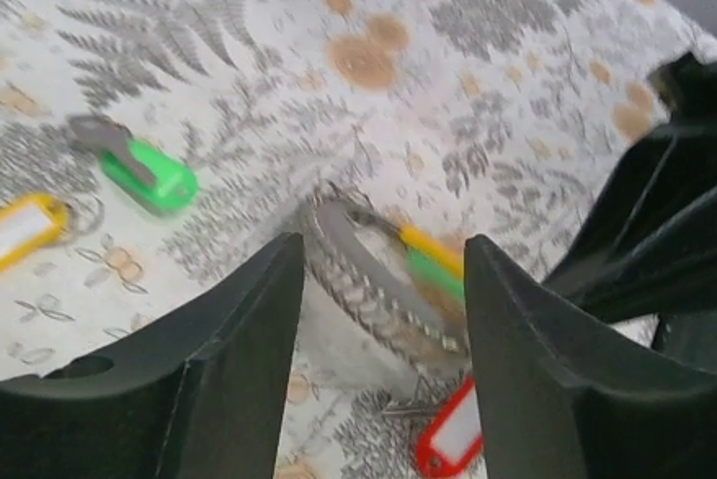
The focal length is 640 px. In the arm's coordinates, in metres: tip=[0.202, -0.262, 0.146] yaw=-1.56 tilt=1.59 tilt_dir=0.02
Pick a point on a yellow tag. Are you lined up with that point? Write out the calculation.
Yellow tag: at (35, 219)
Going straight down, the gripper lands at: (246, 428)
Error right in the picture: about -0.097 m
Error up in the picture: about 0.066 m
Picture right, in the arm's axes = (cos(yaw), sin(yaw)) = (cos(-1.56), sin(-1.56)) = (0.011, -1.000)
Picture up, in the arm's axes = (-sin(yaw), cos(yaw)) = (1.000, 0.011)
Move = error right * picture right + error up * picture up = -0.097 * (0.011, -1.000) + 0.066 * (1.000, 0.011) = (0.065, 0.098) m
Target = tip + move = (0.202, -0.262) + (0.065, 0.098) = (0.267, -0.164) m
Length of the move = sqrt(0.065^2 + 0.098^2) = 0.118 m
Lined up (within 0.02 m)? 0.118 >= 0.02, so no
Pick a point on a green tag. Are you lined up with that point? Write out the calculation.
Green tag: at (175, 187)
Going straight down, the gripper lands at: (246, 428)
Error right in the picture: about -0.049 m
Error up in the picture: about 0.094 m
Picture right, in the arm's axes = (cos(yaw), sin(yaw)) = (cos(-1.56), sin(-1.56)) = (0.011, -1.000)
Picture up, in the arm's axes = (-sin(yaw), cos(yaw)) = (1.000, 0.011)
Move = error right * picture right + error up * picture up = -0.049 * (0.011, -1.000) + 0.094 * (1.000, 0.011) = (0.093, 0.050) m
Target = tip + move = (0.202, -0.262) + (0.093, 0.050) = (0.295, -0.212) m
Length of the move = sqrt(0.093^2 + 0.050^2) = 0.106 m
Lined up (within 0.02 m)? 0.106 >= 0.02, so no
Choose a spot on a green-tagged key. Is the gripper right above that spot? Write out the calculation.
Green-tagged key: at (142, 170)
Going straight down, the gripper lands at: (246, 428)
Error right in the picture: about -0.064 m
Error up in the picture: about 0.098 m
Picture right, in the arm's axes = (cos(yaw), sin(yaw)) = (cos(-1.56), sin(-1.56)) = (0.011, -1.000)
Picture up, in the arm's axes = (-sin(yaw), cos(yaw)) = (1.000, 0.011)
Move = error right * picture right + error up * picture up = -0.064 * (0.011, -1.000) + 0.098 * (1.000, 0.011) = (0.097, 0.065) m
Target = tip + move = (0.202, -0.262) + (0.097, 0.065) = (0.299, -0.197) m
Length of the move = sqrt(0.097^2 + 0.065^2) = 0.117 m
Lined up (within 0.02 m)? 0.117 >= 0.02, so no
